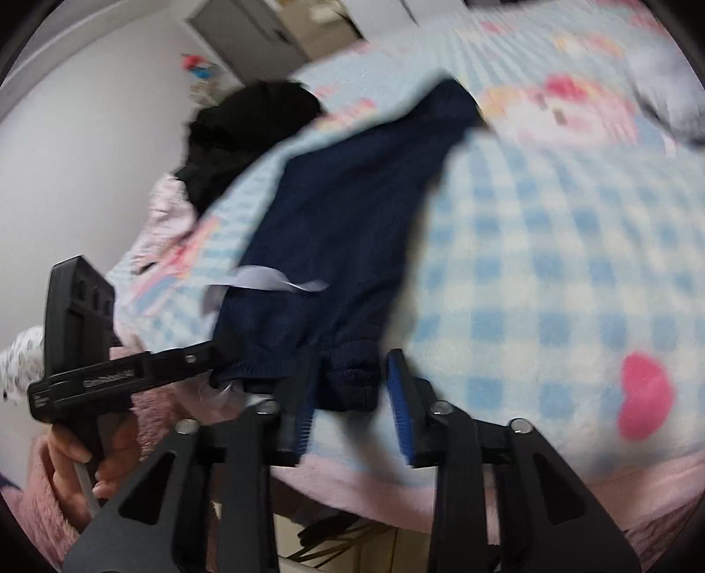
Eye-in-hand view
point column 518, row 273 camera distance: 11.1 cm
the black garment @ column 247, row 128 depth value: 41.1 cm
the shorts @ column 353, row 199 camera range: 19.7 cm
